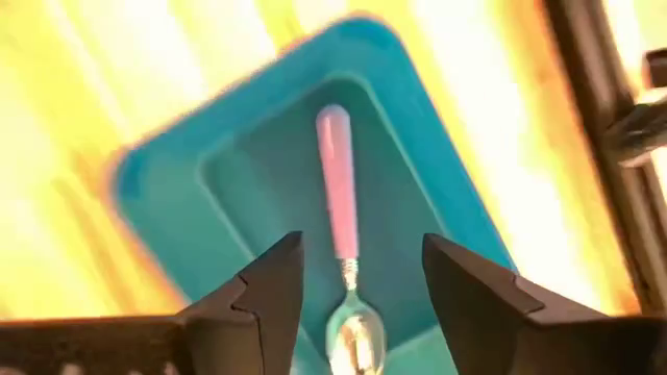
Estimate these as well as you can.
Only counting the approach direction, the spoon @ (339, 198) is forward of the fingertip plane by 3.4 inches.
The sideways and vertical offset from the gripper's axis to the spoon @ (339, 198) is 0.4 inches left and 0.8 inches down.
